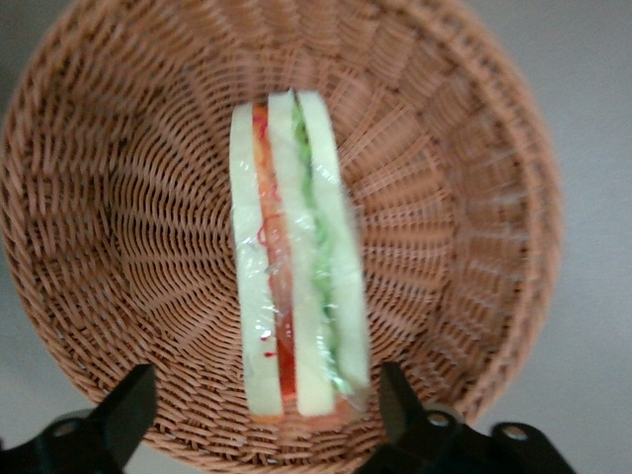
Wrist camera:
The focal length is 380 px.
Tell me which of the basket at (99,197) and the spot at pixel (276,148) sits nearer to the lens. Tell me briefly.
Going with the spot at pixel (276,148).
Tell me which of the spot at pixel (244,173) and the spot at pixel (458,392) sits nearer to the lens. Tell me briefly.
Going with the spot at pixel (244,173).
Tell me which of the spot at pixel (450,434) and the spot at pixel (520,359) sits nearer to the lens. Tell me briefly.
Going with the spot at pixel (450,434).
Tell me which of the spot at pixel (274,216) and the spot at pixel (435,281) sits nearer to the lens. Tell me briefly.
Going with the spot at pixel (274,216).
